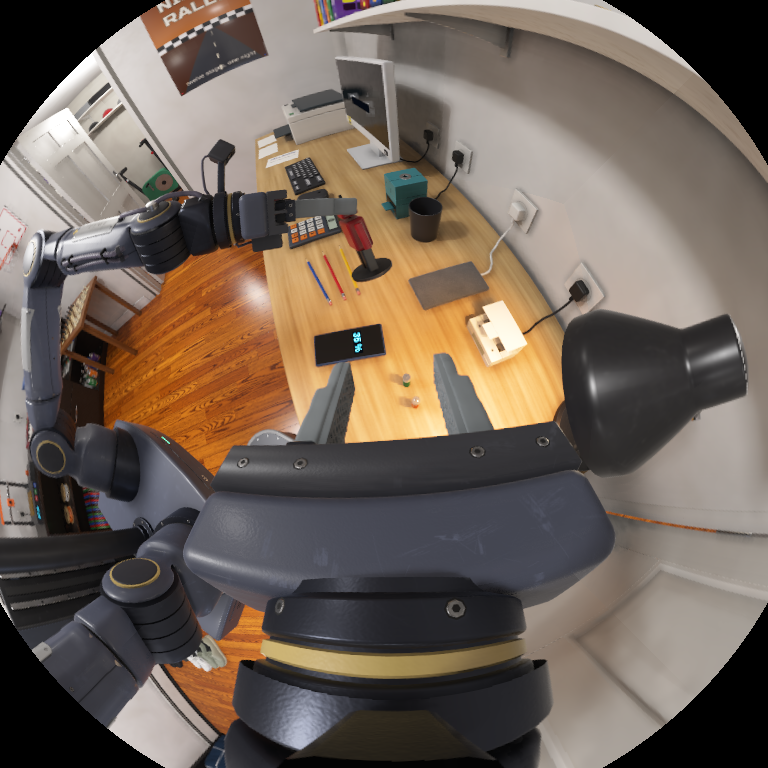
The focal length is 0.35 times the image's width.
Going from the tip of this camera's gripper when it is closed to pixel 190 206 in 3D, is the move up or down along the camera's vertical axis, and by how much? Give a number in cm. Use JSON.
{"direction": "up", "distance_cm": 17.5}

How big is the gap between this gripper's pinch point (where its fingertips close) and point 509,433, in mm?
99

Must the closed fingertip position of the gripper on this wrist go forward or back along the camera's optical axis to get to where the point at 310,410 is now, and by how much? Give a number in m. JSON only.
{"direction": "back", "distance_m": 0.044}

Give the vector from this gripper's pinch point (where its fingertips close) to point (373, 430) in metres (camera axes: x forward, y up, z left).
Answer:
(0.337, -0.096, 0.025)

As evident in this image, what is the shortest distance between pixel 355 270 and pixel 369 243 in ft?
0.23

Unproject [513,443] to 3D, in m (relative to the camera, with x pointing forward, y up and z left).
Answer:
(0.069, -0.017, -0.037)

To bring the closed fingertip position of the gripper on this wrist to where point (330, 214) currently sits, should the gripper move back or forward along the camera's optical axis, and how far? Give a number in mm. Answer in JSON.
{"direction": "forward", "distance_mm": 91}

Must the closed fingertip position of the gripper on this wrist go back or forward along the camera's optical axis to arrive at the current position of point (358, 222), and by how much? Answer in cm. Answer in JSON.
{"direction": "forward", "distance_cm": 11.6}

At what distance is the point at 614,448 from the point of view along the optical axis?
0.389ft

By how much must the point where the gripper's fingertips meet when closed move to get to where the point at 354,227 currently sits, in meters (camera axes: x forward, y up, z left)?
(0.119, 0.181, 0.041)

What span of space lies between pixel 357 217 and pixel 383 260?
8.2 cm

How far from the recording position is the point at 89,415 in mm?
1238

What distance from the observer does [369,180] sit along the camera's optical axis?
0.70 meters

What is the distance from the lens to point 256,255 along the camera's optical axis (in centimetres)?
161.6

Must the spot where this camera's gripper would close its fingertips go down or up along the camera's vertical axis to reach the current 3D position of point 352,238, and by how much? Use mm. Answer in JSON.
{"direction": "up", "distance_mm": 171}

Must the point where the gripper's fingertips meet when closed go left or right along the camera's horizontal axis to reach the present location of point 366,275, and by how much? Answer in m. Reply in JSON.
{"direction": "left", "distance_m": 0.029}

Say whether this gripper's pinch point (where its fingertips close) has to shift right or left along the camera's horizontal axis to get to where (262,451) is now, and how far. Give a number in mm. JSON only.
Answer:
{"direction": "left", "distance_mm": 45}

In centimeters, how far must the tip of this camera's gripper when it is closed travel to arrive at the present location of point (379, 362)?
37.2

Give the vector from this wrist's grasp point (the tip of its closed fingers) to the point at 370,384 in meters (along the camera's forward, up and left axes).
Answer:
(0.360, -0.008, 0.032)

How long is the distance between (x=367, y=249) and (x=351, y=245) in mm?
24
